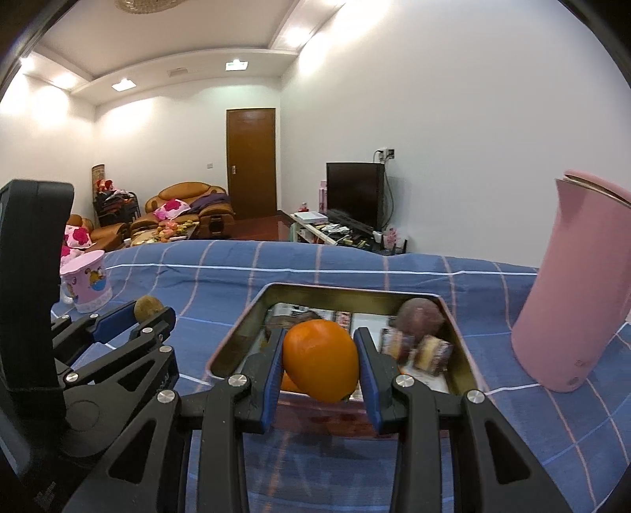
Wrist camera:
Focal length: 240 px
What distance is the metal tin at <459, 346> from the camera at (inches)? 6.9 inches
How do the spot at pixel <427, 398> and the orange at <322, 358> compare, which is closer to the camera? the spot at pixel <427, 398>
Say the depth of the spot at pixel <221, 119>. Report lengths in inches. 134.7 inches
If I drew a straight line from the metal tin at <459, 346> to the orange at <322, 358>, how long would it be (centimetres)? 14.7 centimetres
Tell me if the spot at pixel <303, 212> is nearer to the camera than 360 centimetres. yep
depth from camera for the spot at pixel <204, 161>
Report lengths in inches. 141.2 inches
